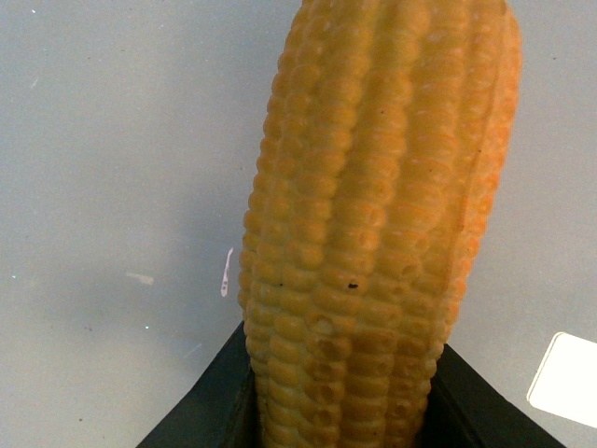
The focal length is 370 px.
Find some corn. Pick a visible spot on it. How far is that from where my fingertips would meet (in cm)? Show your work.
Where the fingertips would meet: pixel (327, 312), depth: about 10.0 cm
Corn: pixel (393, 103), depth: about 5.8 cm
Ahead = object depth - fingertip depth = 5.8 - 10.0 = -4.2 cm
Right of the fingertips: about 0.7 cm
Down from the fingertips: about -4.2 cm
Straight-line distance = sqrt(ahead^2 + right^2 + down^2) = sqrt((-4.2)^2 + 0.7^2 + (-4.2)^2) = 6.0 cm
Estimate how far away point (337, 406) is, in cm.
6.3
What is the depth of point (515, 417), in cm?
6.1
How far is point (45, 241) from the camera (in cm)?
12.2
